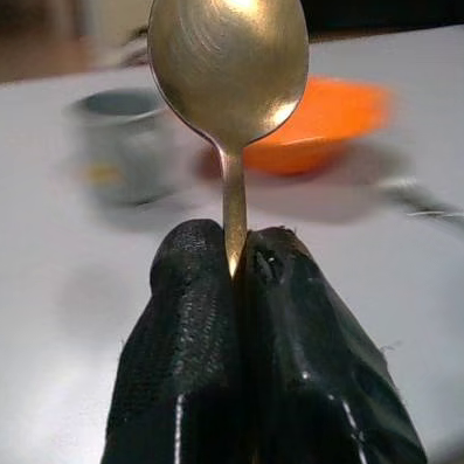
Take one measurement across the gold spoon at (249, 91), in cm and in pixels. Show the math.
Real size ≈ 3.5 cm
Edges: (180, 118), (307, 69)
Size in the image = √((307 - 180)² + (118 - 69)²) = 136 px
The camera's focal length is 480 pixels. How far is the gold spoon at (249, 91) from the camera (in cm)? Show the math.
Depth = focal length × real size / size in the image = 480 × 3.5 / 136 = 12.4 cm
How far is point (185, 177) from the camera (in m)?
0.441
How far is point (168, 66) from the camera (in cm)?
12.1
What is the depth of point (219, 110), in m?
0.119
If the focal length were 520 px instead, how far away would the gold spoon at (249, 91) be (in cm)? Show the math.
Depth = focal length × real size / size in the image = 520 × 3.5 / 136 = 13.4 cm
